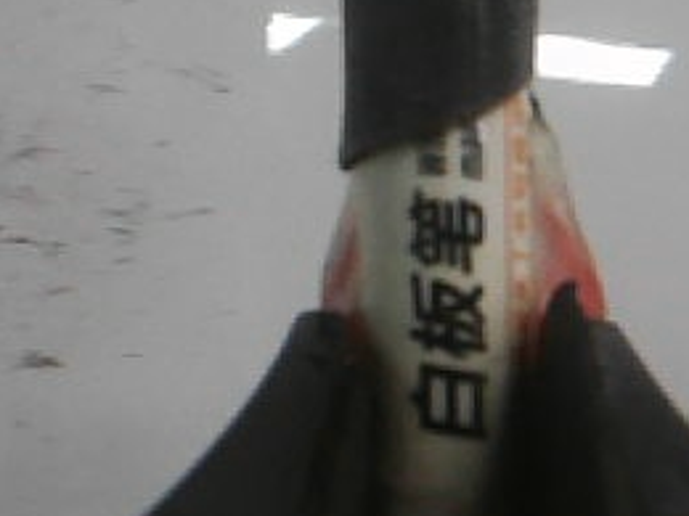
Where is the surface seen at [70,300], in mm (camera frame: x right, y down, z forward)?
(-53, 8, 261)

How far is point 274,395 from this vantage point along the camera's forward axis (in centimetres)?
10.7

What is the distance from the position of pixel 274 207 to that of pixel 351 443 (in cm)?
16.2

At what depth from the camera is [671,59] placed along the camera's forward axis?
0.897 feet

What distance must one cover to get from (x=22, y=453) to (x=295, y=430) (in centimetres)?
17.4

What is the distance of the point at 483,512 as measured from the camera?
11.6cm

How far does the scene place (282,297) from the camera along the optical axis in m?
0.266

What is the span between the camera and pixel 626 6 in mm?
271

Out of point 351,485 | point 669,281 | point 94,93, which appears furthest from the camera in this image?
point 669,281

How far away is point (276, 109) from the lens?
26.3cm

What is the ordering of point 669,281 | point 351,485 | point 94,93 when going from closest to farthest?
point 351,485 < point 94,93 < point 669,281

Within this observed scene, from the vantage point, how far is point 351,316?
0.393 ft

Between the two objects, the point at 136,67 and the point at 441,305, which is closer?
the point at 441,305

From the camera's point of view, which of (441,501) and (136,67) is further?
(136,67)

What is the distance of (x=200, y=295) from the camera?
0.264m

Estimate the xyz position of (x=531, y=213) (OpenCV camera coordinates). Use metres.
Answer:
(0.017, -0.004, 0.117)

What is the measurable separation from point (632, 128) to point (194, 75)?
9.3 cm

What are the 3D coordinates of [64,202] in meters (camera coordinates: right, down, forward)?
(-0.054, -0.011, 0.259)

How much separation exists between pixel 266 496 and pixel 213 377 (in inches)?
6.98

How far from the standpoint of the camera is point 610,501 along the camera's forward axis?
8.9 centimetres
